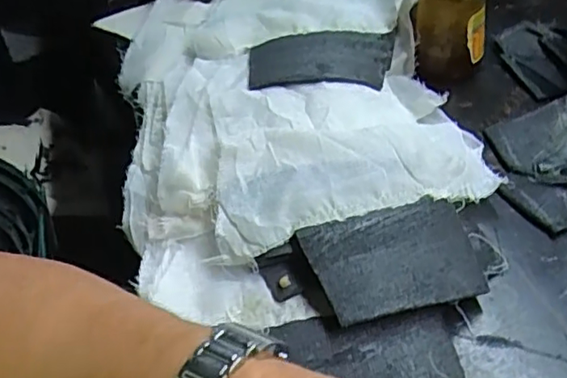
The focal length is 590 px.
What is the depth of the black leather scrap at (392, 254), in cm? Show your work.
Opposite edges: (318, 281), (470, 243)
Real size ~ 9.1 cm
Apparent size = sqrt((470 - 318)**2 + (281 - 243)**2) = 157 px
Depth = focal length * real size / apparent size = 590 * 9.1 / 157 = 34.2 cm
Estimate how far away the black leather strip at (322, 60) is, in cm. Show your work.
Opposite edges: (248, 60), (391, 60)
Real size ~ 11.4 cm
Apparent size = 391 - 248 = 143 px
Depth = focal length * real size / apparent size = 590 * 11.4 / 143 = 47.0 cm
